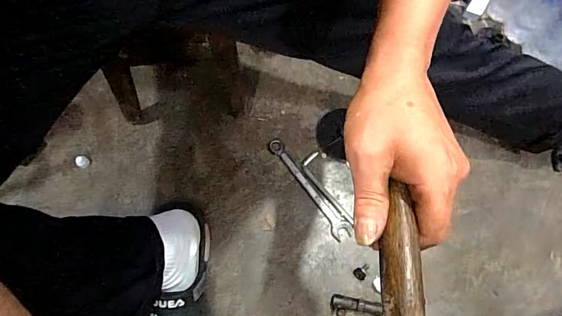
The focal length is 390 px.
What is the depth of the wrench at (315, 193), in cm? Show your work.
Edges: (276, 137), (350, 237)
Real size parallel to the image plane ≈ 22.0 cm
Size in the image = √((350 - 276)² + (237 - 137)²) = 124 px
Depth = focal length · real size / size in the image = 390 · 22.0 / 124 = 69.2 cm
